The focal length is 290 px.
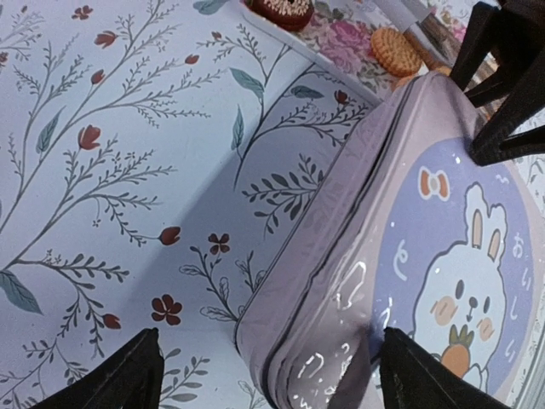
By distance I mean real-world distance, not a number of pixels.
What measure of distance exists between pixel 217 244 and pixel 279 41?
0.479ft

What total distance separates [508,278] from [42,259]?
10.48 inches

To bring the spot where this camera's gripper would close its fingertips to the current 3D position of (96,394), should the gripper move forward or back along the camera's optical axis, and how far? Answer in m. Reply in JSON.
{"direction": "back", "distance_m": 0.042}

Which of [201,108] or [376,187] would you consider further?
[201,108]

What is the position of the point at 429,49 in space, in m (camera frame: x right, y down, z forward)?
(0.132, -0.125, 0.193)

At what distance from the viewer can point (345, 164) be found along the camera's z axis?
15.2 cm

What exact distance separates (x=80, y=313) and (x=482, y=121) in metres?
0.251

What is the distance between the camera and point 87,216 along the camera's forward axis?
0.134 meters

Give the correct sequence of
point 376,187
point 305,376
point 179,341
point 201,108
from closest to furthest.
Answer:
point 305,376
point 376,187
point 179,341
point 201,108

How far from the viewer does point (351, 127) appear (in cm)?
18.8

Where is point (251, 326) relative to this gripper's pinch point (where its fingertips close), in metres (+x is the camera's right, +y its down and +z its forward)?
(-0.009, 0.006, 0.031)

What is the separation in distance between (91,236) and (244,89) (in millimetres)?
124

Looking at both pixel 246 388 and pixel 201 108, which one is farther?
pixel 201 108

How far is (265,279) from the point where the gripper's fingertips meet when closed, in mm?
58

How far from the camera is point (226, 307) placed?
145 mm

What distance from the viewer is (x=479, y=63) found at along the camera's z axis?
0.131 m

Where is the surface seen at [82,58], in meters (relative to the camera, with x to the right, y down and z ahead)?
(-0.123, -0.093, 0.147)

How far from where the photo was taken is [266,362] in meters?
0.090

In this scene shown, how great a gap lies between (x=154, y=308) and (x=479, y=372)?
7.13 inches

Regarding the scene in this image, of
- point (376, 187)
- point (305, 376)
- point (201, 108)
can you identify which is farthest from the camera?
point (201, 108)

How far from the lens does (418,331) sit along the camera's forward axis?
101 mm

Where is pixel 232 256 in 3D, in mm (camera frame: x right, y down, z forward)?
(-20, 30, 151)

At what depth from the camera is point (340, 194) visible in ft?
0.419

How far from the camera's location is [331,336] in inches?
3.47

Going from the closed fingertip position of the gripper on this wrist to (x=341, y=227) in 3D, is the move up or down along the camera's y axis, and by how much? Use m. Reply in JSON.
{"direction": "up", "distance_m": 0.042}

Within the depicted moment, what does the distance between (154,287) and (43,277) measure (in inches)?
2.59

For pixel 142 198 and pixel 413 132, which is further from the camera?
pixel 142 198
